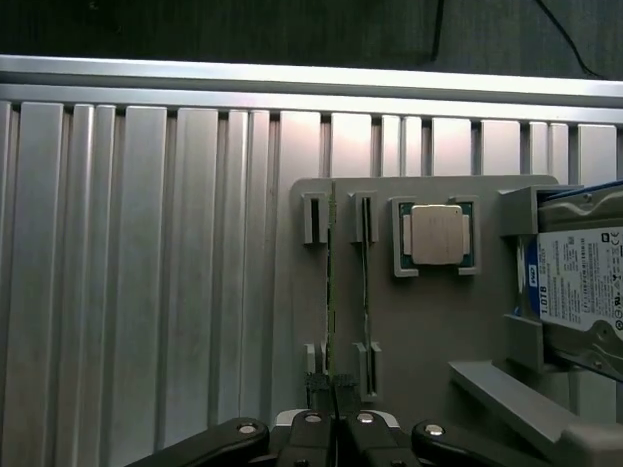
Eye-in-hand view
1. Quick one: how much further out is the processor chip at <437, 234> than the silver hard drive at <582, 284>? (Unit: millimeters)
59
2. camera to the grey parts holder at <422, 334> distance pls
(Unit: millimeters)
294
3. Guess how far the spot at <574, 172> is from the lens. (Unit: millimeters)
315
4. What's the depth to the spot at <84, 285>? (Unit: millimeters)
297
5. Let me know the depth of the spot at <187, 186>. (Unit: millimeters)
302
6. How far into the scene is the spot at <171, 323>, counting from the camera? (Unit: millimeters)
296
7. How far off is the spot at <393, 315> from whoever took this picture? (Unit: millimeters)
294
